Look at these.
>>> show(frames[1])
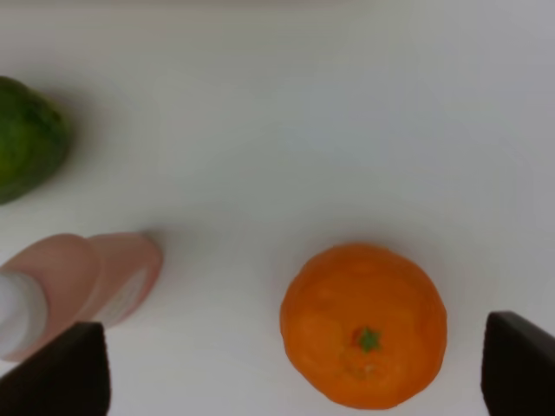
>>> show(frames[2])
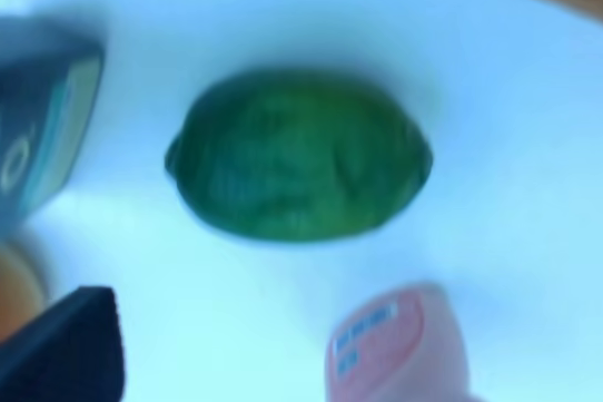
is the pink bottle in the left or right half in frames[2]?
right
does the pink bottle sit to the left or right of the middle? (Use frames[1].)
left
